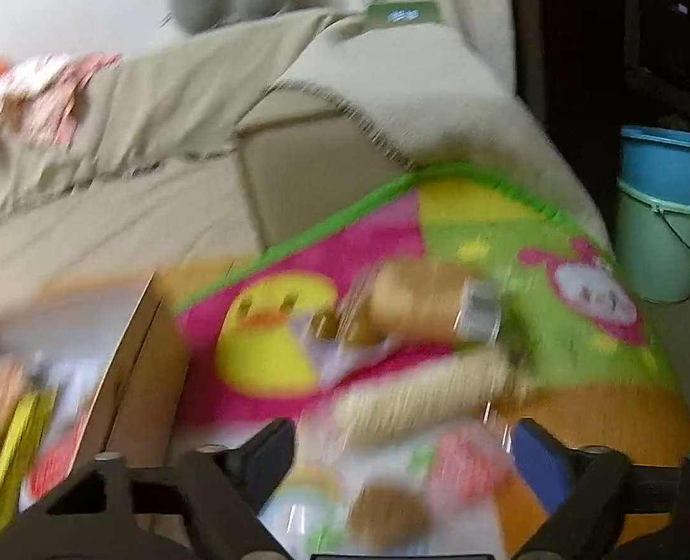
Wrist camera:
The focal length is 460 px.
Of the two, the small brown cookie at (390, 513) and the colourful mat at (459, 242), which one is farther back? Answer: In this photo, of the small brown cookie at (390, 513) and the colourful mat at (459, 242), the more distant one is the colourful mat.
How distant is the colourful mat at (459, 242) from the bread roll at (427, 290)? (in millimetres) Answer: Measured point to point, the bread roll at (427, 290) and the colourful mat at (459, 242) are 125 mm apart.
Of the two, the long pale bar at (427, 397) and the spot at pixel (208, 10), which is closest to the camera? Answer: When the long pale bar at (427, 397) and the spot at pixel (208, 10) are compared by distance to the camera, the closer is the long pale bar at (427, 397).
